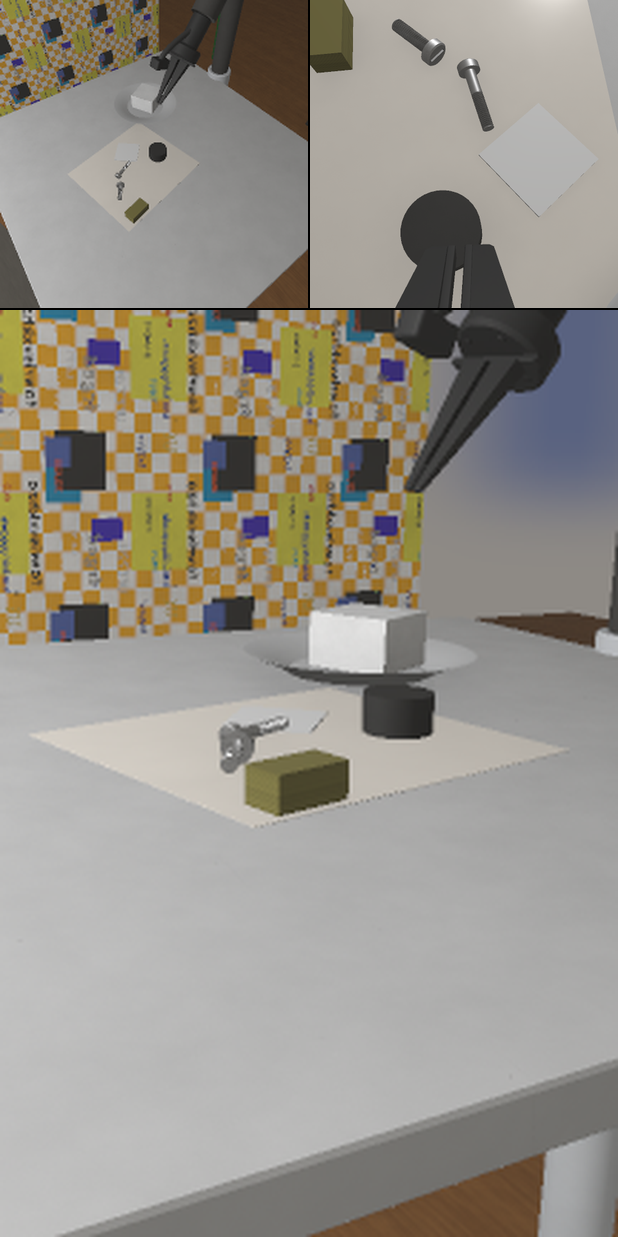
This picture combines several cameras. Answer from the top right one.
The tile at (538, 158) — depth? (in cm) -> 28 cm
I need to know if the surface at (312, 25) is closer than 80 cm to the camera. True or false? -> True
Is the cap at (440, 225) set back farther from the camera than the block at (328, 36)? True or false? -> False
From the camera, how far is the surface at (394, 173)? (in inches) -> 11 in
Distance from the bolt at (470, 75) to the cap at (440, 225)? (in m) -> 0.13 m
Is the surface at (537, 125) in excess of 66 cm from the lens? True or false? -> False
